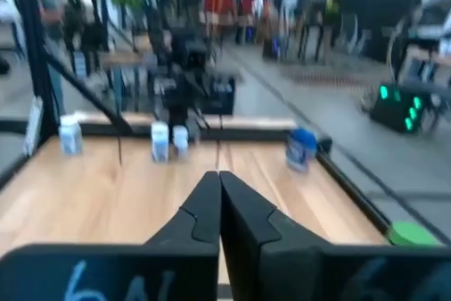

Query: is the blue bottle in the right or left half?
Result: right
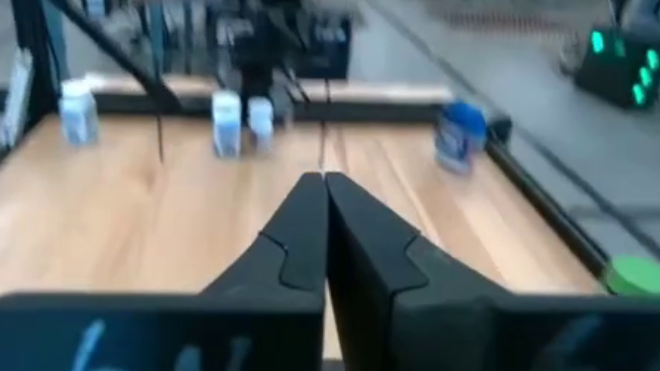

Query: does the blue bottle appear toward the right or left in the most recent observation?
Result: right
